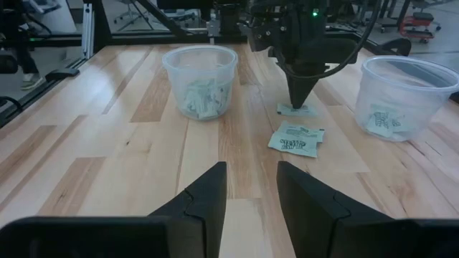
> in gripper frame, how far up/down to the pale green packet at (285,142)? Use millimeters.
69 millimeters down.
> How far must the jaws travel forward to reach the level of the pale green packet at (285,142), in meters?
Around 0.186 meters.
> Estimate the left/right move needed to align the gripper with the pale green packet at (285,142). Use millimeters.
62 millimeters right.
